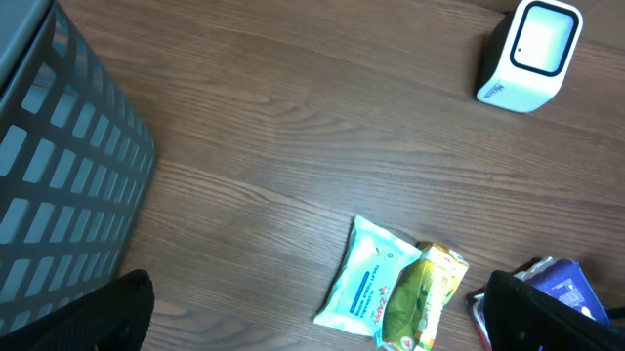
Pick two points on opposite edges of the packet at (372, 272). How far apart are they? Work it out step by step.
Physical span ≈ 12.3 cm
Opposite edges: (349, 331), (389, 232)
Span in pixels = √((389 − 349)² + (331 − 232)²) = 107 px
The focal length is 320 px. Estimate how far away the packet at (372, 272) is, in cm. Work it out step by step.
Distance from the camera = focal length × physical span / span in pixels = 320 × 12.3 / 107 = 36.8 cm
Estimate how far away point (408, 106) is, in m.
0.447
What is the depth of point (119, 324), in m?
0.078
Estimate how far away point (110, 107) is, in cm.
25.2
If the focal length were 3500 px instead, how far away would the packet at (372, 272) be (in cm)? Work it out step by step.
Distance from the camera = focal length × physical span / span in pixels = 3500 × 12.3 / 107 = 402.3 cm
